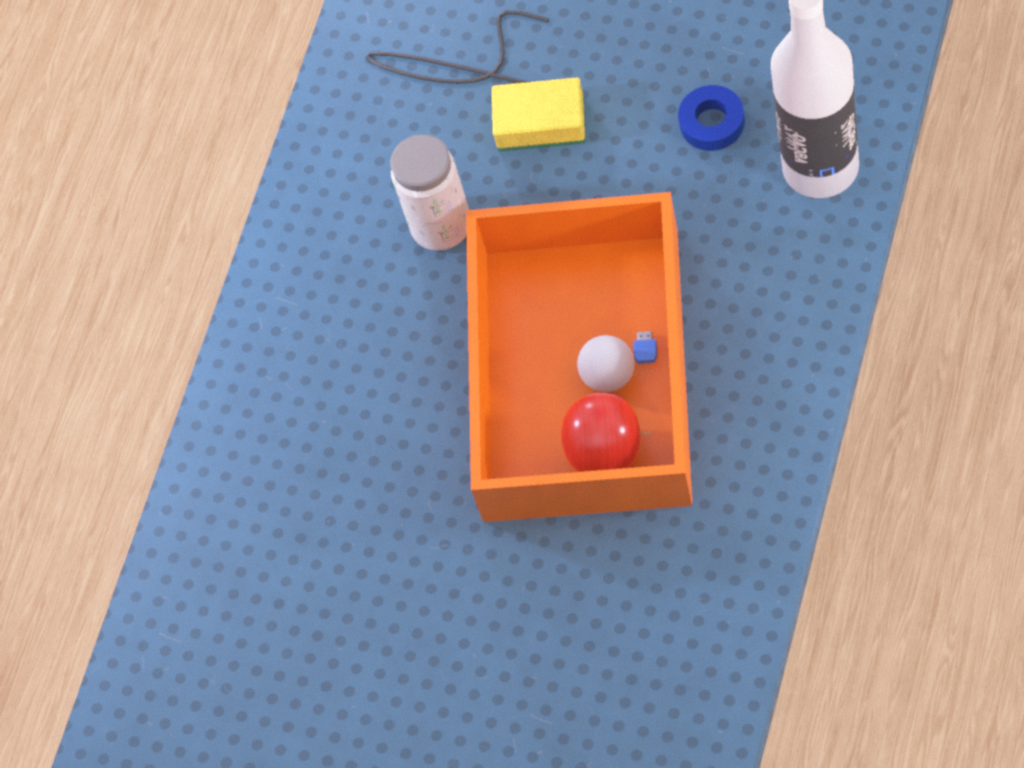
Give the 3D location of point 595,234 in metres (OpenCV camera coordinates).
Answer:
(0.082, -0.148, 2.866)

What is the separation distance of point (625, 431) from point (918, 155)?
1.381 m

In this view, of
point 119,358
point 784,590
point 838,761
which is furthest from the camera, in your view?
point 119,358

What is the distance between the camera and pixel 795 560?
2706 mm

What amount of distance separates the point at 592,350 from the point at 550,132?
268 millimetres

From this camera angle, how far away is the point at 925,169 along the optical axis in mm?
3955

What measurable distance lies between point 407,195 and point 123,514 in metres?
1.214

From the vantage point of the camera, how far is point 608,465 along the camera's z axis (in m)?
2.714

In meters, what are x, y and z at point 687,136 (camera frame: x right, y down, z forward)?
(0.176, -0.248, 2.911)

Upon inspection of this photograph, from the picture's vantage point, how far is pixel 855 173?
9.423 ft

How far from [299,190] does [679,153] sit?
0.389 m

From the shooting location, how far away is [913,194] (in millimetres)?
3940

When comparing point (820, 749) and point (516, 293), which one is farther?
point (820, 749)

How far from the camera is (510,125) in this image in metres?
2.920

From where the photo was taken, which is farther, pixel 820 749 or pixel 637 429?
pixel 820 749

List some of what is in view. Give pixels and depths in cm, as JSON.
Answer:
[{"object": "sponge", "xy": [538, 114], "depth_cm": 292.1}, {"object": "jar", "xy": [430, 192], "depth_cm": 280.6}]

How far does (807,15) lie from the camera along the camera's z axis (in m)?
2.626

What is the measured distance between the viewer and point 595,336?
111.68 inches
